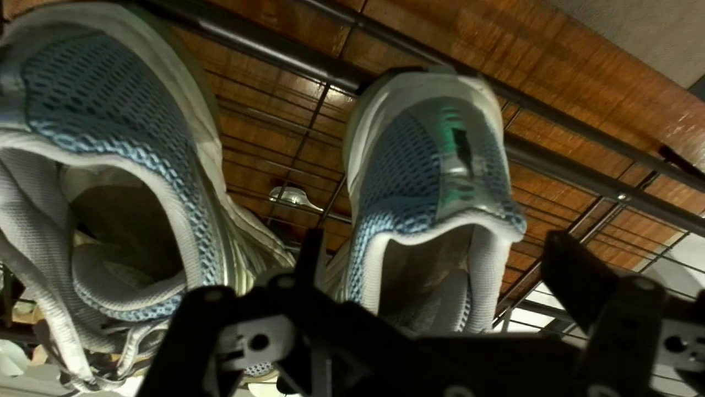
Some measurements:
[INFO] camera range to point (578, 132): 463 millimetres
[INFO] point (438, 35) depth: 531 millimetres
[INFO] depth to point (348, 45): 517 millimetres
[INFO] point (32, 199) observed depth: 148 millimetres
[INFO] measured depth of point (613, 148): 489 millimetres
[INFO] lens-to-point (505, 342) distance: 94 millimetres
